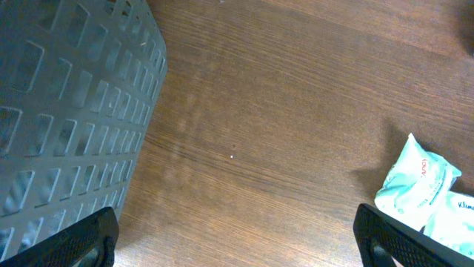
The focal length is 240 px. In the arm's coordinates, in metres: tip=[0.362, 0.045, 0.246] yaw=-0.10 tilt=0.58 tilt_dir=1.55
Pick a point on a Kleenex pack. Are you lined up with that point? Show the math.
Kleenex pack: pixel (422, 175)
Spot straight below the gripper: (246, 179)
Error right in the picture: about 0.222 m
Error up in the picture: about 0.009 m
Picture right, in the arm's axes = (cos(yaw), sin(yaw)) = (cos(-0.10), sin(-0.10)) = (0.995, -0.100)
Picture up, in the arm's axes = (-sin(yaw), cos(yaw)) = (0.100, 0.995)
Move = error right * picture right + error up * picture up = 0.222 * (0.995, -0.100) + 0.009 * (0.100, 0.995) = (0.222, -0.013) m
Target = tip + move = (0.362, 0.045) + (0.222, -0.013) = (0.584, 0.032) m
Distance to move = sqrt(0.222^2 + (-0.013)^2) = 0.222 m
Lined up (within 0.02 m)? 0.222 >= 0.02, so no
